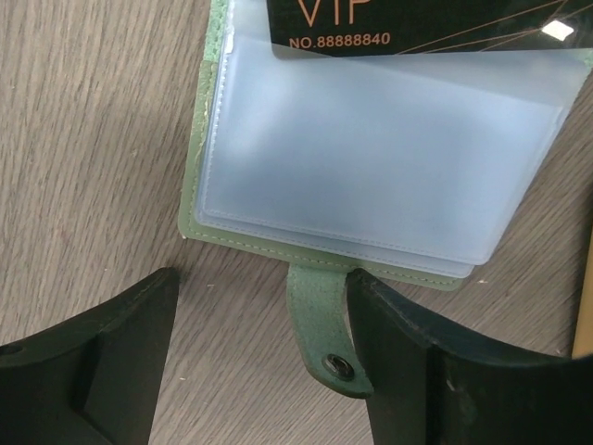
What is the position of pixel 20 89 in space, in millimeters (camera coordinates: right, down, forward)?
(-81, -39, 111)

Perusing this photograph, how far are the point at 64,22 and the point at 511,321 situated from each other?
7.31 inches

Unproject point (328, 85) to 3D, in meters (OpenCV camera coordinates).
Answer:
(0.008, -0.036, 0.108)

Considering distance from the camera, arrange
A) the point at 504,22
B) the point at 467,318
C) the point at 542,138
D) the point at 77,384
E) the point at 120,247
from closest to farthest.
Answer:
1. the point at 77,384
2. the point at 504,22
3. the point at 542,138
4. the point at 120,247
5. the point at 467,318

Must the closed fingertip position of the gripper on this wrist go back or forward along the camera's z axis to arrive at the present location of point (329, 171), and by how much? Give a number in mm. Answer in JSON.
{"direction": "back", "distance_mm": 29}

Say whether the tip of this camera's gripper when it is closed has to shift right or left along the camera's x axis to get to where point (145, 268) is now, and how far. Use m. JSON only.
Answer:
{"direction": "left", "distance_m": 0.042}

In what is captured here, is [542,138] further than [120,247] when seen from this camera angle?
No

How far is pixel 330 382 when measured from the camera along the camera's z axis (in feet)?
0.382

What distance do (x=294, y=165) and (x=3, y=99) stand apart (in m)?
0.088

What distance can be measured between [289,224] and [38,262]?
0.096 metres

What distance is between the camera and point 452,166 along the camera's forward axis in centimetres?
12.0

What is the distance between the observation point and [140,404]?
103 mm

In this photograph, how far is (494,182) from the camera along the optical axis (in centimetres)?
12.3

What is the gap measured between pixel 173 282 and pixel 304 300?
4.7cm

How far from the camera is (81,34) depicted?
0.345ft

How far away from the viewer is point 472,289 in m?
0.156

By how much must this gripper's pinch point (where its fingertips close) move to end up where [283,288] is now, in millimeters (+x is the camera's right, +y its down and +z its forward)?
(9, 5, 4)

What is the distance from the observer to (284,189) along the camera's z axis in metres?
0.122

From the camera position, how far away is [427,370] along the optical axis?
3.02 inches

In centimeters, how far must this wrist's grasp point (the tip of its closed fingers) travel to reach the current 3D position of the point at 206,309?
2.7

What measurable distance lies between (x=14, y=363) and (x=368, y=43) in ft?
0.320

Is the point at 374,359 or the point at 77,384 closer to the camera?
the point at 77,384

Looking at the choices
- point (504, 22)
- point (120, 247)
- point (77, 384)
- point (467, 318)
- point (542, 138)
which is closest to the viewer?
point (77, 384)

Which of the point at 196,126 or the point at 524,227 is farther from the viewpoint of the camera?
the point at 524,227

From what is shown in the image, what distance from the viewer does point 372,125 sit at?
0.372 ft

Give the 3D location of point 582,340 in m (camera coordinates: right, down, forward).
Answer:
(0.108, 0.045, 0.158)

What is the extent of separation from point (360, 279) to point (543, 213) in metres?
0.067
